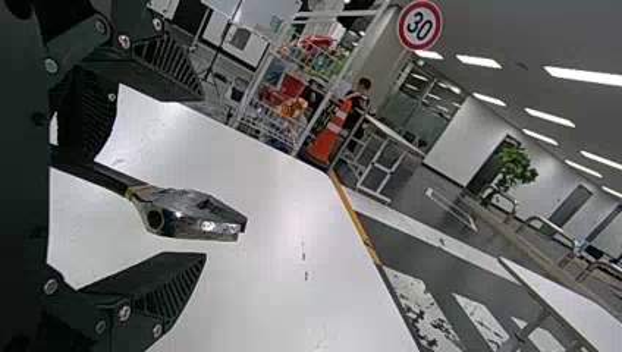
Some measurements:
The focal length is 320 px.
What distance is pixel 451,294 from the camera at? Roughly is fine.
Depth: 98 inches.
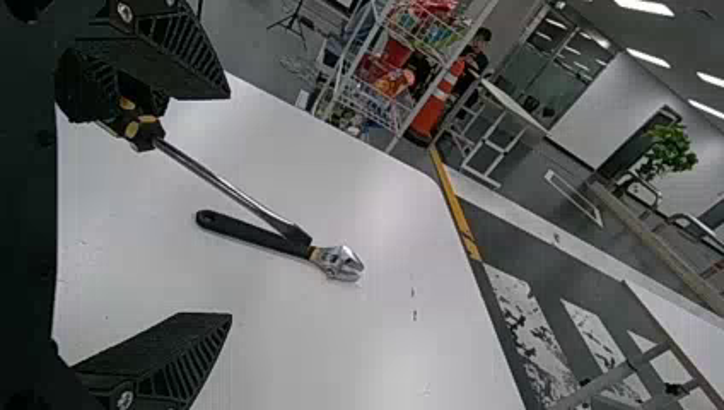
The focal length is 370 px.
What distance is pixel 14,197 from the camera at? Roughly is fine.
Depth: 3 inches.
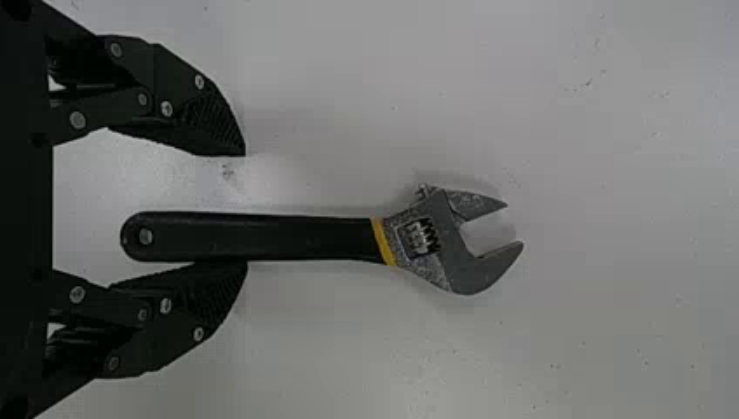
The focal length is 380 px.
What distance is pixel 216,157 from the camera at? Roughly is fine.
Depth: 7 inches.
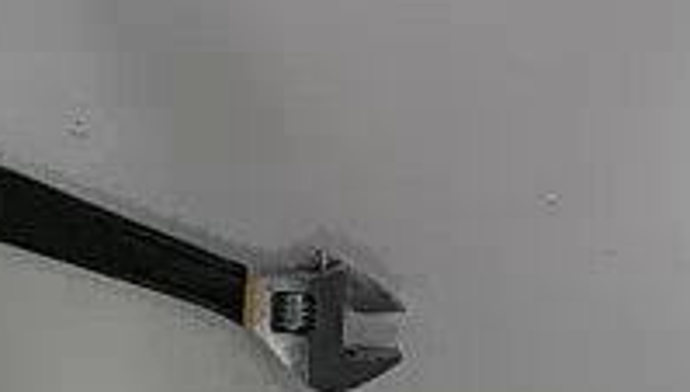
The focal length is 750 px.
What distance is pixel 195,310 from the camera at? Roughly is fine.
Depth: 11 inches.
